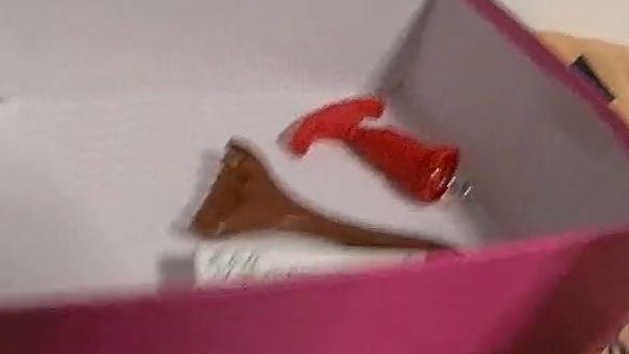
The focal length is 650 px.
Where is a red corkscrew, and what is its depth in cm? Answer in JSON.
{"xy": [377, 152], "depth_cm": 37.4}
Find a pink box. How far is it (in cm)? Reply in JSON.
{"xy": [314, 342], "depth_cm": 18.3}
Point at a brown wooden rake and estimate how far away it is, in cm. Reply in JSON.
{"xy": [282, 216], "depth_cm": 31.9}
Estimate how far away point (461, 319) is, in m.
0.207
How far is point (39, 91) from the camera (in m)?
0.349
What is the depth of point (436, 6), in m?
0.400
